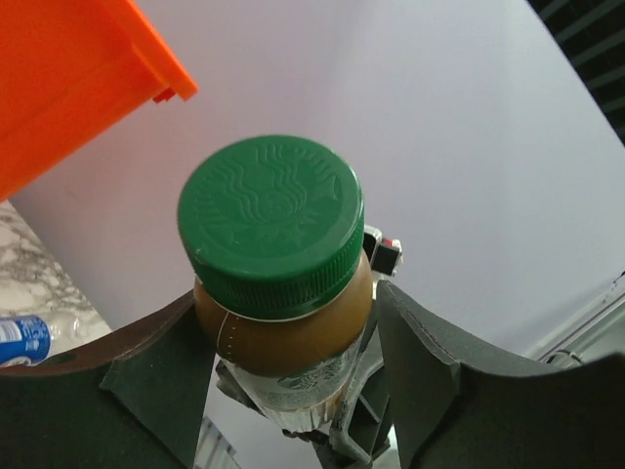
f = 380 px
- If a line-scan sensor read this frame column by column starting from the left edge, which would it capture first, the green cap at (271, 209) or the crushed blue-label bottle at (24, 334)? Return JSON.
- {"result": "the crushed blue-label bottle"}
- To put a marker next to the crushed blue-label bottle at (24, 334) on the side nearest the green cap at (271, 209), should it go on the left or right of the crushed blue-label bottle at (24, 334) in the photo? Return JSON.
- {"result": "right"}
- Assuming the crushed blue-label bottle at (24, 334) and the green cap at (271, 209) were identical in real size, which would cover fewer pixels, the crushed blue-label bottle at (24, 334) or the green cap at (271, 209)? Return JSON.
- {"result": "the crushed blue-label bottle"}
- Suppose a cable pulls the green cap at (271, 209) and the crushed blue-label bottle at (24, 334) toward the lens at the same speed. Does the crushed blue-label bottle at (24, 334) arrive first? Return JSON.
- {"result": "no"}
